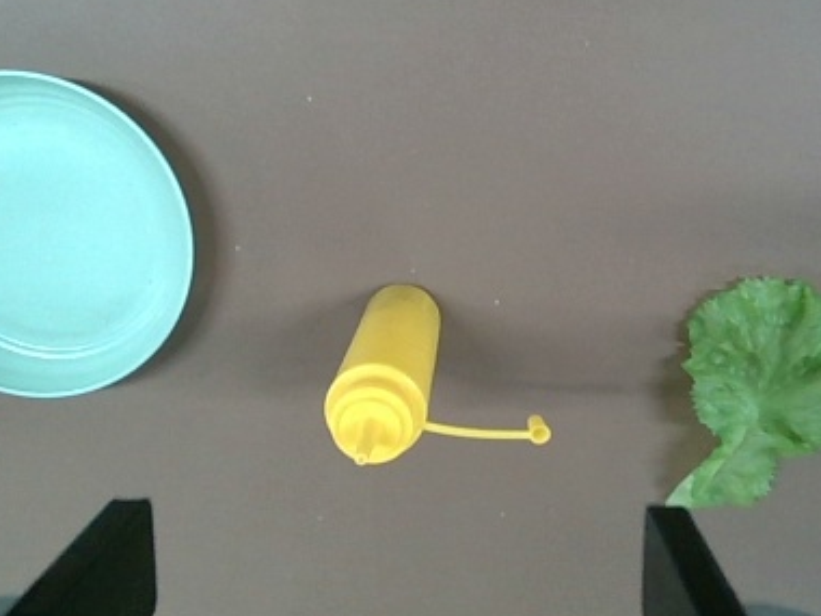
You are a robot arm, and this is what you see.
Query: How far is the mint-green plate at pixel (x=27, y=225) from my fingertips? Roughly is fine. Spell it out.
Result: Four hundred twenty-seven millimetres.
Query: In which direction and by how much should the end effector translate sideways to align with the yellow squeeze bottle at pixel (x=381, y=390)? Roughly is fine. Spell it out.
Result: Twenty-three millimetres left.
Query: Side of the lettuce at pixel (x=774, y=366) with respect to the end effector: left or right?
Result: Right.
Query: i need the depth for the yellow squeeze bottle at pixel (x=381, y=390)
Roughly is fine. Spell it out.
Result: Three hundred seventy-four millimetres.
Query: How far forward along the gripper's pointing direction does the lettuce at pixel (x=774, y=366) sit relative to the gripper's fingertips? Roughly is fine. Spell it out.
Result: Three hundred forty-three millimetres.
